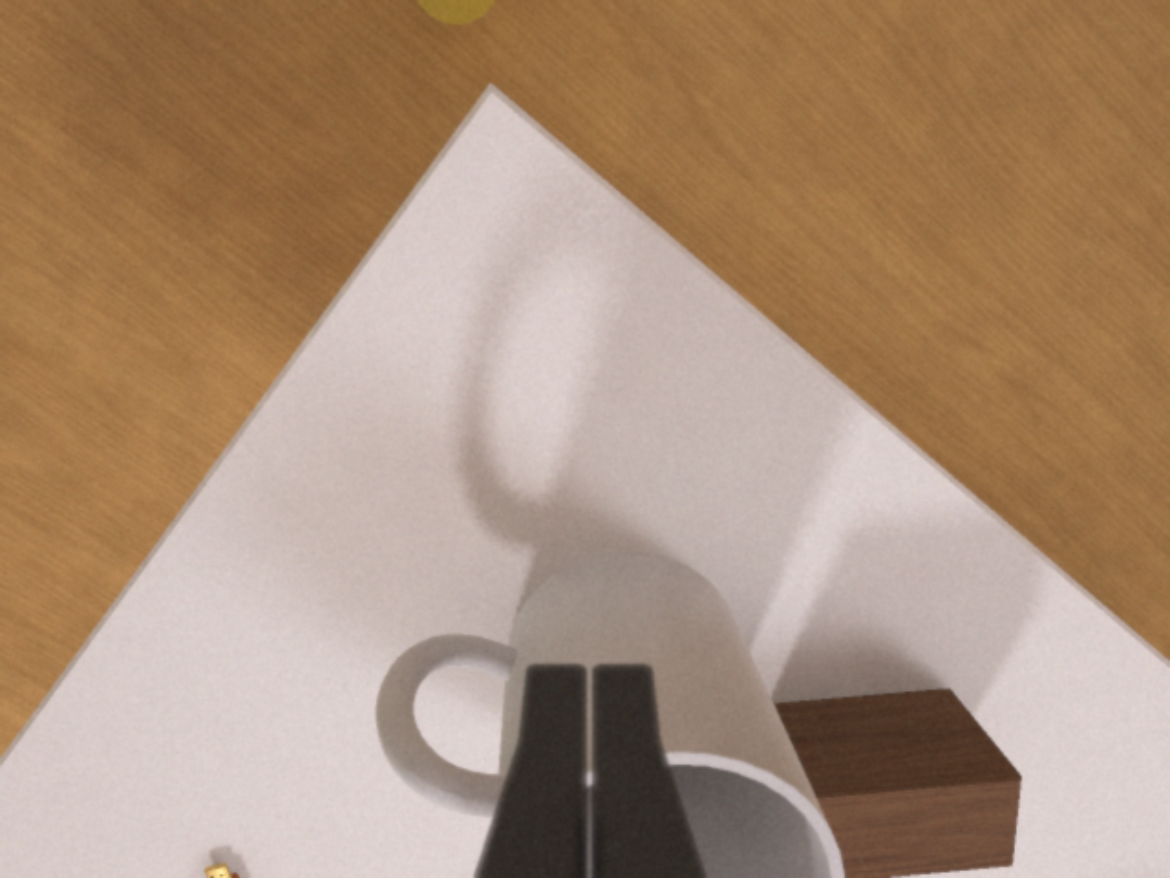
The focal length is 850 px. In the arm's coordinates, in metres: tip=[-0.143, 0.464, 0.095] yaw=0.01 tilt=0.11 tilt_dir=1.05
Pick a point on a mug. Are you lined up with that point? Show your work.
Mug: pixel (691, 703)
Going straight down, the gripper lands at: (560, 411)
Offset right in the image ≈ 0.028 m
Offset up in the image ≈ -0.050 m
Image right, in the arm's axes = (cos(yaw), sin(yaw)) = (cos(0.01), sin(0.01)) = (1.000, 0.010)
Image up, in the arm's axes = (-sin(yaw), cos(yaw)) = (-0.010, 1.000)
Move = offset right × image right + offset up × image up = 0.028 × (1.000, 0.010) + (-0.050) × (-0.010, 1.000) = (0.029, -0.050) m
Goal = tip + move = (-0.143, 0.464) + (0.029, -0.050) = (-0.114, 0.414) m
Distance to move = √(0.029² + (-0.050)²) = 0.058 m
Lined up (within 0.02 m)? 0.058 ≥ 0.02, so no
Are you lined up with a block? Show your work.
Block: pixel (907, 781)
Going straight down, the gripper lands at: (560, 411)
Offset right in the image ≈ 0.104 m
Offset up in the image ≈ -0.108 m
Image right, in the arm's axes = (cos(yaw), sin(yaw)) = (cos(0.01), sin(0.01)) = (1.000, 0.010)
Image up, in the arm's axes = (-sin(yaw), cos(yaw)) = (-0.010, 1.000)
Move = offset right × image right + offset up × image up = 0.104 × (1.000, 0.010) + (-0.108) × (-0.010, 1.000) = (0.105, -0.107) m
Goal = tip + move = (-0.143, 0.464) + (0.105, -0.107) = (-0.038, 0.357) m
Distance to move = √(0.105² + (-0.107)²) = 0.150 m
Lined up (within 0.02 m)? 0.150 ≥ 0.02, so no
